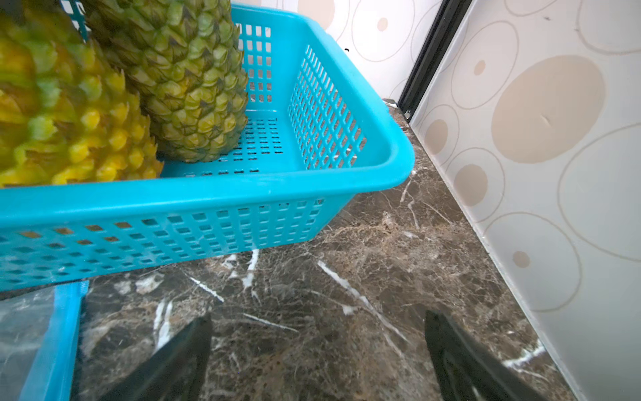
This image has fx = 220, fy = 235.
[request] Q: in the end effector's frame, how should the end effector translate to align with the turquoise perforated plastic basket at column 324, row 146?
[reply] Move 0.1 in to the right and 1.4 in up to align with the turquoise perforated plastic basket.
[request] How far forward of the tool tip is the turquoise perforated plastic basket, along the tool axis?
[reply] 5.6 in or so.
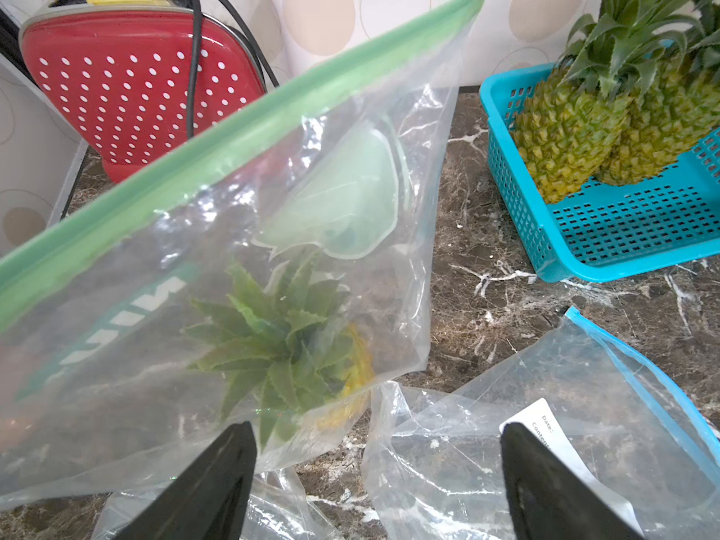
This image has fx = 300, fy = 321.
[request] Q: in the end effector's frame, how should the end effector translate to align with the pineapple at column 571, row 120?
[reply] Move 8.0 in to the right and 3.0 in up to align with the pineapple at column 571, row 120.
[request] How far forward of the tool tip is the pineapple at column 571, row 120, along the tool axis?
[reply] 11.0 in or so.
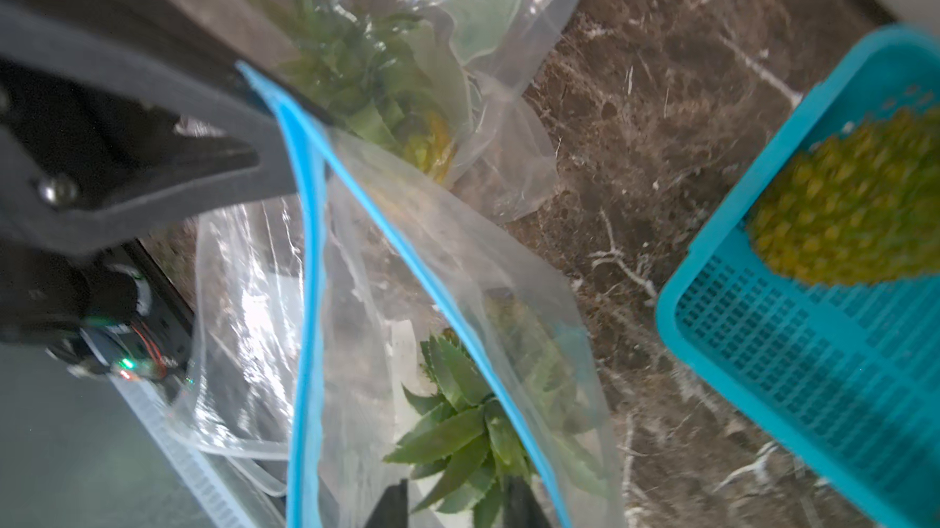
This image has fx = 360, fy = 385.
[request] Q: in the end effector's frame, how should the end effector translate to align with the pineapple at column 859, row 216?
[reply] Move 10.6 in to the right and 1.1 in up to align with the pineapple at column 859, row 216.
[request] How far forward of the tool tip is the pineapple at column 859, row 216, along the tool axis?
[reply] 7.0 in or so.
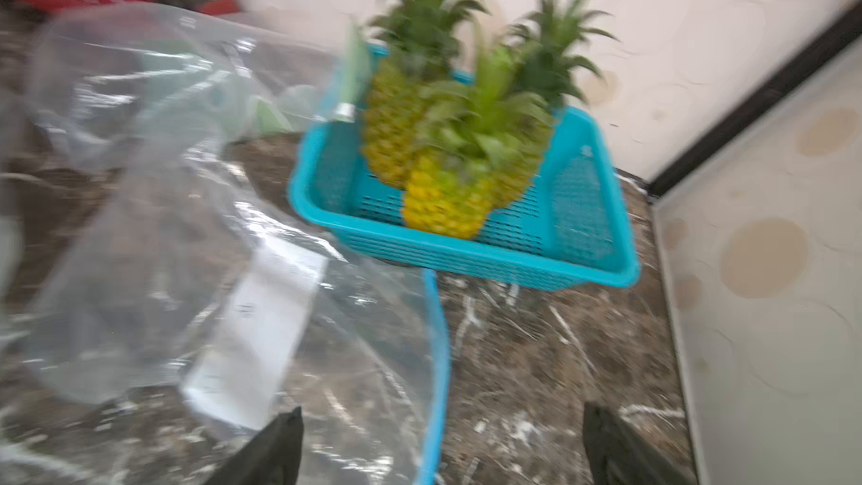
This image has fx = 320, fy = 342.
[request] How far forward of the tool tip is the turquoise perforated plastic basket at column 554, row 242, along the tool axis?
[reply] 13.6 in or so.
